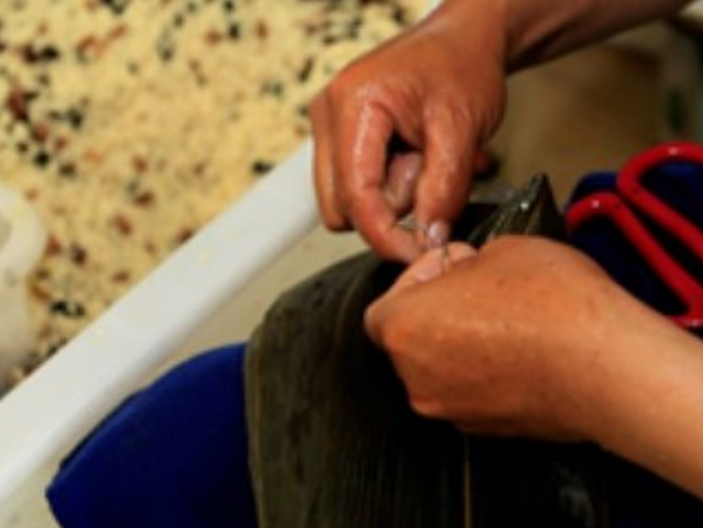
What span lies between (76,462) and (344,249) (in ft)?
1.05

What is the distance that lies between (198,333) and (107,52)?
57 centimetres

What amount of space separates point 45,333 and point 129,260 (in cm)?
12

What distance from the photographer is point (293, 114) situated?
144cm

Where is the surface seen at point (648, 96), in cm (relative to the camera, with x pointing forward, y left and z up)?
(191, -38, 22)

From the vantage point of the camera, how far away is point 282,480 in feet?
2.70

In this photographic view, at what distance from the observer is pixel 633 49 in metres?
1.96

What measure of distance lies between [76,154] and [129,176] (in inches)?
2.5

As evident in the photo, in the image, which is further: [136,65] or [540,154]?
[540,154]

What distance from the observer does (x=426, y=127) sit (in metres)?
0.94

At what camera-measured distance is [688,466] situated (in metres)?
0.67

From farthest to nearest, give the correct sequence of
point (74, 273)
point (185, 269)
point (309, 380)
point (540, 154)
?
point (540, 154) > point (74, 273) > point (185, 269) > point (309, 380)

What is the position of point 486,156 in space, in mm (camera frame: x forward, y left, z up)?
(1351, -123, 98)

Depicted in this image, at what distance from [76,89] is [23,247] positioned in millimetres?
380

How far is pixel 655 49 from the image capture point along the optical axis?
75.8 inches

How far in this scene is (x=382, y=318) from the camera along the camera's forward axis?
831 mm

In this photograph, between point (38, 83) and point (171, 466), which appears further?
point (38, 83)

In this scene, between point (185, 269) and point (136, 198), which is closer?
point (185, 269)

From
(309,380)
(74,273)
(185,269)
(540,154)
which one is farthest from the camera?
(540,154)

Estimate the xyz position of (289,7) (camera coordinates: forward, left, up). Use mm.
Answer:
(1544, 64, 265)

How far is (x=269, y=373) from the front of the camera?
0.87m

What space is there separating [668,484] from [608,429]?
109 millimetres

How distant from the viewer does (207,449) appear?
878 millimetres
